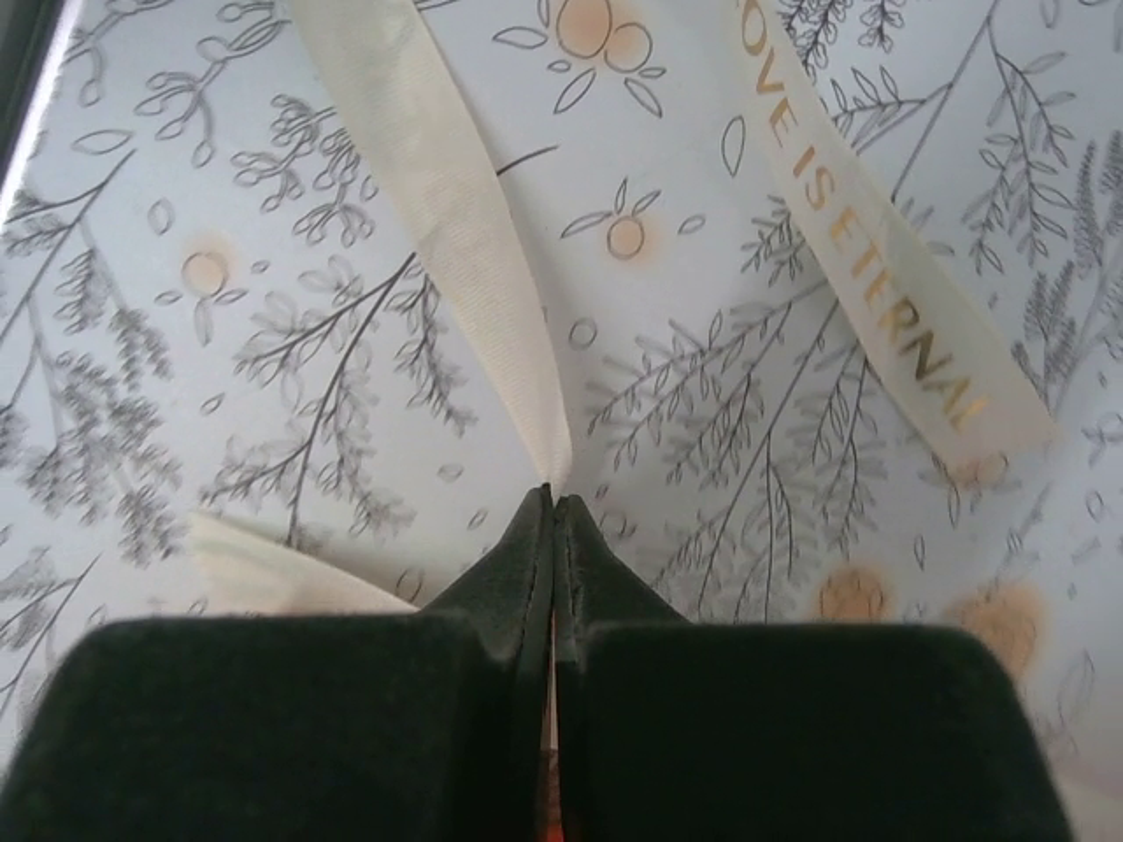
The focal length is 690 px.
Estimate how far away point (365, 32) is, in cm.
13.5
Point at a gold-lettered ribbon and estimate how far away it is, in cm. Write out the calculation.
Position in the image: (937, 351)
Edge pixels: (750, 85), (1006, 452)
Apparent size = √((1006 - 750)² + (452 - 85)²) = 447 px
Physical size ≈ 10.4 cm
Distance = focal length × physical size / apparent size = 690 × 10.4 / 447 = 16.1 cm
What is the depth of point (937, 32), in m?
0.141
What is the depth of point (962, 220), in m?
0.151
